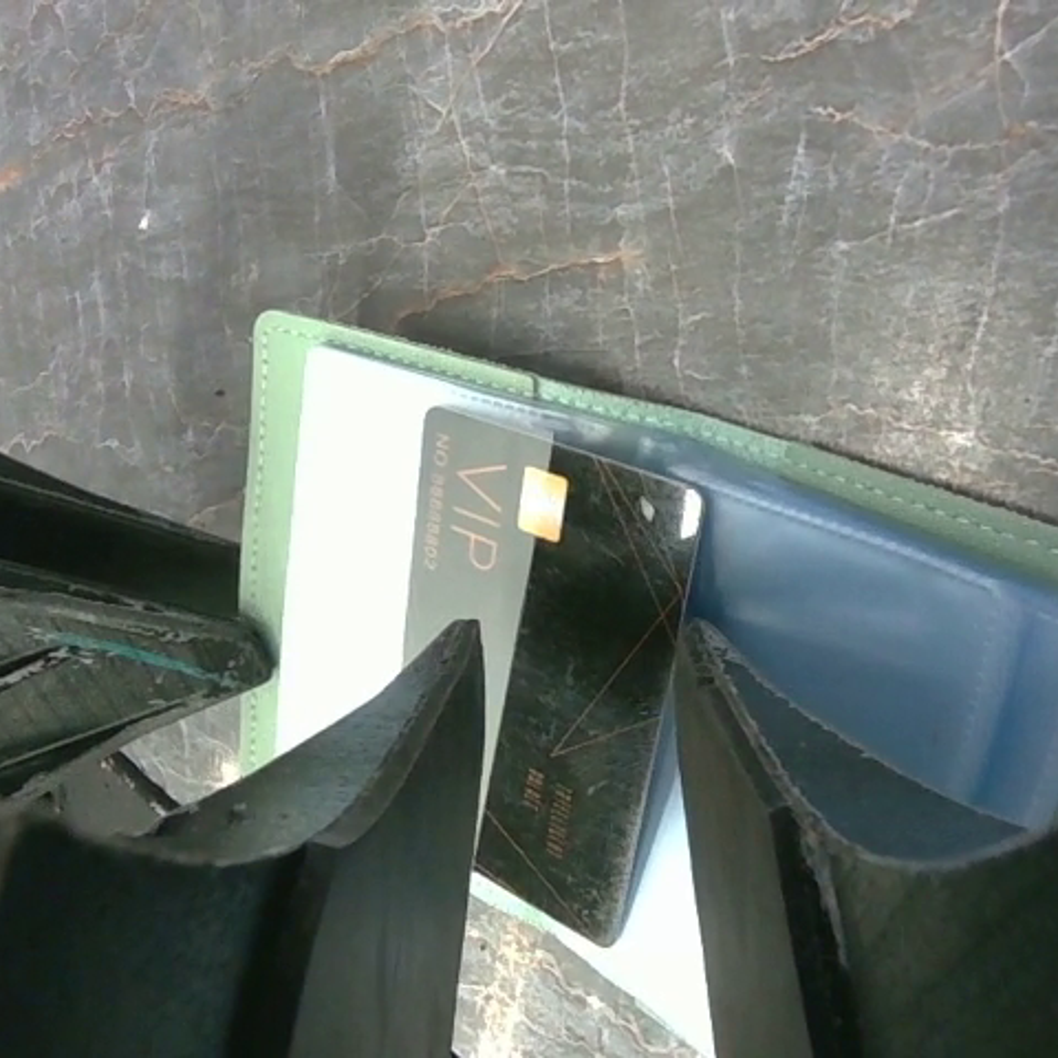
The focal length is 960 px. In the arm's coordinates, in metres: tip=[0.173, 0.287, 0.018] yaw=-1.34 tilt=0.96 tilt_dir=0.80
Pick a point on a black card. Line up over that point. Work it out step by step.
Black card: pixel (605, 519)
Spot straight below the gripper: (595, 634)
Error right in the picture ≈ 0.002 m
Error up in the picture ≈ 0.019 m
Picture right, in the arm's axes = (cos(yaw), sin(yaw)) = (cos(-1.34), sin(-1.34)) = (0.229, -0.973)
Picture up, in the arm's axes = (-sin(yaw), cos(yaw)) = (0.973, 0.229)
Move = error right × picture right + error up × picture up = 0.002 × (0.229, -0.973) + 0.019 × (0.973, 0.229) = (0.019, 0.002) m
Goal = tip + move = (0.173, 0.287) + (0.019, 0.002) = (0.192, 0.289) m
Length of the move = √(0.019² + 0.002²) = 0.019 m
Lined up already (within 0.02 m)? 0.019 < 0.02, so yes
